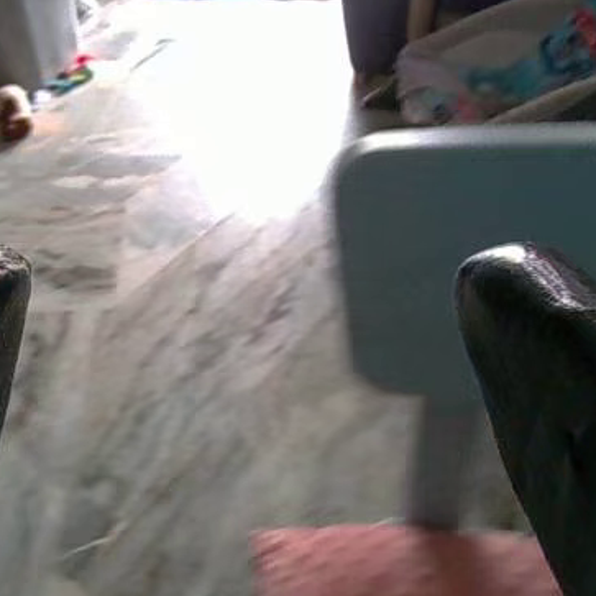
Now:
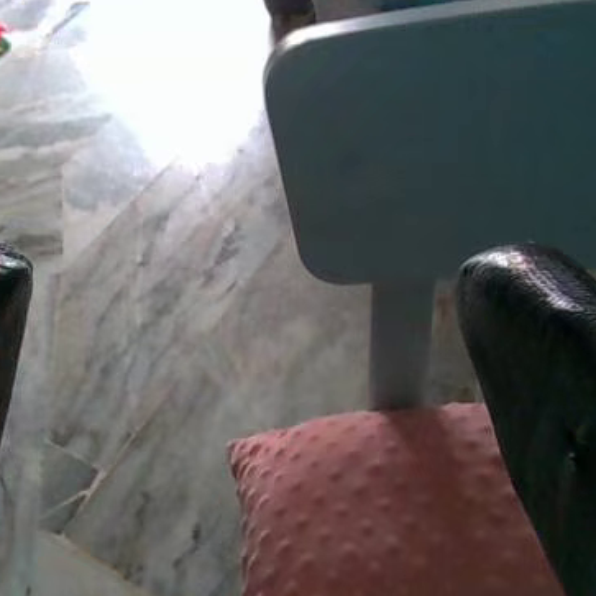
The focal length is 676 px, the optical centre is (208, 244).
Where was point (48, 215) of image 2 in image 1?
[106, 249]
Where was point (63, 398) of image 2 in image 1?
[94, 439]
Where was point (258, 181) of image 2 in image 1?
[320, 242]
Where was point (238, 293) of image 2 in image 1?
[284, 356]
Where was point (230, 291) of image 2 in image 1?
[276, 353]
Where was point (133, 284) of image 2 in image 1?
[180, 331]
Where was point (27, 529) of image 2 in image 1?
[39, 569]
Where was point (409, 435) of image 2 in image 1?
[444, 565]
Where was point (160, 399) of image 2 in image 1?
[190, 456]
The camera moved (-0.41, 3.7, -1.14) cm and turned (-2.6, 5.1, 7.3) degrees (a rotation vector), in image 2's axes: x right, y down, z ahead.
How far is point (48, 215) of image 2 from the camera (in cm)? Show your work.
Match in image 1: (106, 249)
Lens distortion: small
Corrected for the turn = (106, 249) rotated by (2.6, -5.1, -7.3) degrees = (43, 235)
Shift in y = 235 - 215 = 20 px
Pixels from centre = 235 - 244 = -9 px
Depth = (focal length * move down - pixels from centre * move ahead) / shift = (676 * 3.7 - (-9) * (-1.14)) / 20 = (2501.2 - 10.26) / 20 = 2490.94 / 20 = 124.5 cm
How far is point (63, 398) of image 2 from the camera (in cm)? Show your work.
Match in image 1: (94, 439)
Lens distortion: small
Corrected for the turn = (94, 439) rotated by (2.6, -5.1, -7.3) degrees = (57, 426)
Shift in y = 426 - 398 = 28 px
Pixels from centre = 426 - 244 = 182 px
Depth = (focal length * move down - pixels from centre * move ahead) / shift = (676 * 3.7 - 182 * (-1.14)) / 28 = (2501.2 - (-207.48)) / 28 = 2708.68 / 28 = 96.7 cm
